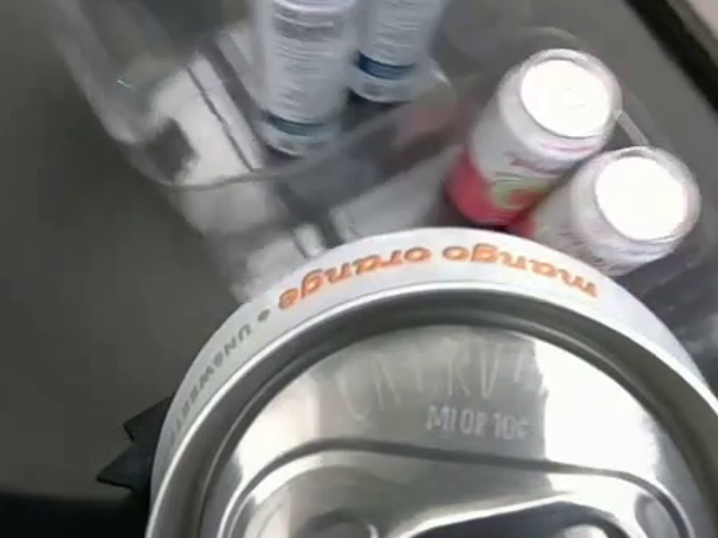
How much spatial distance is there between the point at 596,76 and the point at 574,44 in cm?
20.4

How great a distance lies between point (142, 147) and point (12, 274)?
0.408ft

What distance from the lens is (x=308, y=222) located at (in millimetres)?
396

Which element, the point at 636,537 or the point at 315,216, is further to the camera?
the point at 315,216

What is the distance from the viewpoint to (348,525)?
0.054m

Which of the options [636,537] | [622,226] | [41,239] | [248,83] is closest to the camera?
[636,537]

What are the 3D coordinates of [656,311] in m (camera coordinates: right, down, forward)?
(0.229, 0.033, 0.415)

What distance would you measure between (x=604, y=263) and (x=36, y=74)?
1.371 feet

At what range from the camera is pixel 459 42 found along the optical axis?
0.462 m

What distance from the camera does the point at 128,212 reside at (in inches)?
15.20

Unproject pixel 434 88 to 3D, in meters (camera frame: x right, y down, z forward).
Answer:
(0.061, -0.146, 0.444)

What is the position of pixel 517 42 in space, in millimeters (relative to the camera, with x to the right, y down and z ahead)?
(136, -194, 472)

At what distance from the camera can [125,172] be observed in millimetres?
395

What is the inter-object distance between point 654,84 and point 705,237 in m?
0.144

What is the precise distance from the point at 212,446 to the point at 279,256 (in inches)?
13.06

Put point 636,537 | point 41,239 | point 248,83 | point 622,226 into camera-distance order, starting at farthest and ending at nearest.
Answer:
point 248,83 > point 41,239 > point 622,226 > point 636,537

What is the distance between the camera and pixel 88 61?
0.418 metres

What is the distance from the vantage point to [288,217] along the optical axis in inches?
15.60

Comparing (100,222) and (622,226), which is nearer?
(622,226)

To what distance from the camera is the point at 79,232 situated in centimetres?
37.8

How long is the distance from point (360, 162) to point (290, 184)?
0.057m

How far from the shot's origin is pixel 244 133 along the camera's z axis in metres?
0.413

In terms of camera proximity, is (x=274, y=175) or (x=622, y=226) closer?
(x=622, y=226)
